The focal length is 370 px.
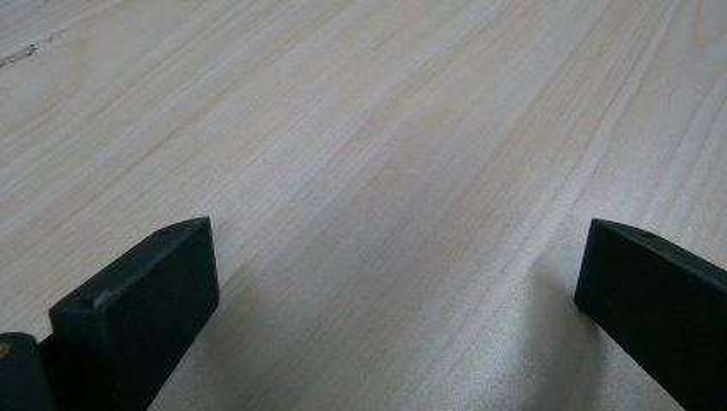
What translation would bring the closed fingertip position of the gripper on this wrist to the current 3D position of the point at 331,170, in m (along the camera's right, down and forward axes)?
(-0.019, -0.018, 0.001)

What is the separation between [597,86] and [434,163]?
0.225 feet

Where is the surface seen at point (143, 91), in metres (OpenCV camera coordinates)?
(-0.078, -0.040, 0.130)

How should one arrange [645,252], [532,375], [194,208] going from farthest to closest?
1. [194,208]
2. [532,375]
3. [645,252]

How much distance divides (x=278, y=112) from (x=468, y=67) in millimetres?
70

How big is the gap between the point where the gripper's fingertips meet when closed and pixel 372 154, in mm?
25

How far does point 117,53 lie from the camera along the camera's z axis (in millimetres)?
138

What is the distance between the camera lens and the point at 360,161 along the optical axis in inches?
4.57

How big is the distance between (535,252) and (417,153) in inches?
1.78

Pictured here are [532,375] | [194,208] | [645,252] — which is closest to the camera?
[645,252]

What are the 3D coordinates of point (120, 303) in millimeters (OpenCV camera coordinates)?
(-37, 15, 57)

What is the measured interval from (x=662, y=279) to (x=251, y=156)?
0.349 ft

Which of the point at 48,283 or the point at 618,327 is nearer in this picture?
the point at 618,327

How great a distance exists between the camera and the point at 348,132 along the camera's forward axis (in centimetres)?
12.1

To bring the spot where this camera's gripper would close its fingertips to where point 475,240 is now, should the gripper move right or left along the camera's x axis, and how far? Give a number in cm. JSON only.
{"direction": "right", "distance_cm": 2.2}

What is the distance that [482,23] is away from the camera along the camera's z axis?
14.6 cm

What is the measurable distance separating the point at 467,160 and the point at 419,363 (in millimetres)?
62

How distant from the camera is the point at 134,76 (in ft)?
0.437

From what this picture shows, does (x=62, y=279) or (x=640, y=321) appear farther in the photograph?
(x=62, y=279)

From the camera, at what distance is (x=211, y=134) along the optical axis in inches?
4.78

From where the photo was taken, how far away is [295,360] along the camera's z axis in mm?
90

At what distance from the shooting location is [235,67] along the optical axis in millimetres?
135

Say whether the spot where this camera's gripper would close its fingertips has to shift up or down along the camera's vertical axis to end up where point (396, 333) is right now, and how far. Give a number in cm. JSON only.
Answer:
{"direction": "down", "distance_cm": 2.4}

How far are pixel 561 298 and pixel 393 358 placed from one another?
0.047 metres

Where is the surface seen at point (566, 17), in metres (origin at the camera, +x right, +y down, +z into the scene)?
(0.081, -0.075, 0.147)

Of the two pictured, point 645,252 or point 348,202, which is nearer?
point 645,252

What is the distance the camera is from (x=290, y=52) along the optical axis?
0.455 ft
